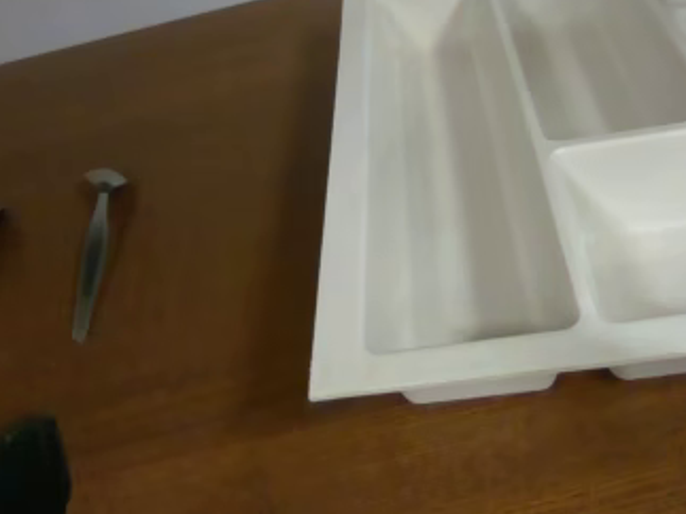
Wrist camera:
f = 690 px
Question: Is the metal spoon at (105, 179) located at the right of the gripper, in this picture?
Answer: No.

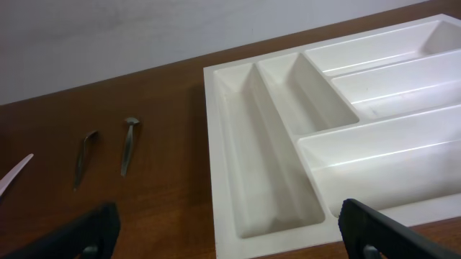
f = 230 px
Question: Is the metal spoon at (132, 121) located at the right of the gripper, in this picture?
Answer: No.

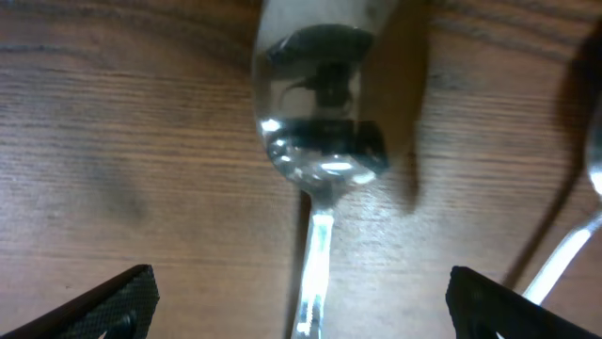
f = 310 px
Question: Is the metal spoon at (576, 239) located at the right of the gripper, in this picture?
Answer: Yes.

